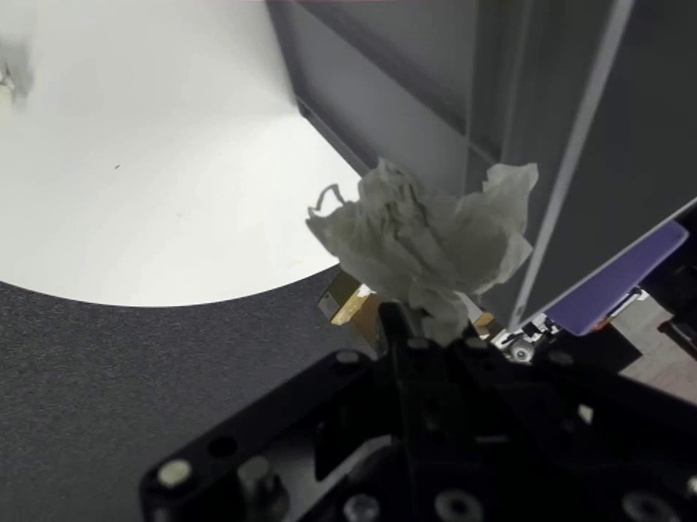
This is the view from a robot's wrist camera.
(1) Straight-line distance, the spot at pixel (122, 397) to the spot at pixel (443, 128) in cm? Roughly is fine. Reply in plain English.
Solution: Straight-line distance, the spot at pixel (122, 397) to the spot at pixel (443, 128): 233 centimetres.
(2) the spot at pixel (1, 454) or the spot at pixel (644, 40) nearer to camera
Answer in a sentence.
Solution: Between the spot at pixel (1, 454) and the spot at pixel (644, 40), the one closer to the camera is the spot at pixel (644, 40).
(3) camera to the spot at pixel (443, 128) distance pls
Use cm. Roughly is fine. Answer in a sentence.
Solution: The camera's distance to the spot at pixel (443, 128) comes out to 39 centimetres.
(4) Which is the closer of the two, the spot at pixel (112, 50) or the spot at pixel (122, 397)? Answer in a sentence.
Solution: Looking at the spot at pixel (112, 50) and the spot at pixel (122, 397), what sits nearer the lens is the spot at pixel (112, 50).
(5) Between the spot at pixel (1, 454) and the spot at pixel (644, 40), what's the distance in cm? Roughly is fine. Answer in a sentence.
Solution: The 3D distance between the spot at pixel (1, 454) and the spot at pixel (644, 40) comes to 259 centimetres.
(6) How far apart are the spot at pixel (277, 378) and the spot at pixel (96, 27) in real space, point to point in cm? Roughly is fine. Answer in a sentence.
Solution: The distance of the spot at pixel (277, 378) from the spot at pixel (96, 27) is about 278 centimetres.
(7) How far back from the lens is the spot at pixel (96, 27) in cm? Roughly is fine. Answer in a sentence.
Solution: The spot at pixel (96, 27) lies at roughly 49 centimetres from the camera.
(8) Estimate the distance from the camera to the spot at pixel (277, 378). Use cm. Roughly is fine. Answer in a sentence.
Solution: Seen from the camera, the spot at pixel (277, 378) lies at a depth of 309 centimetres.
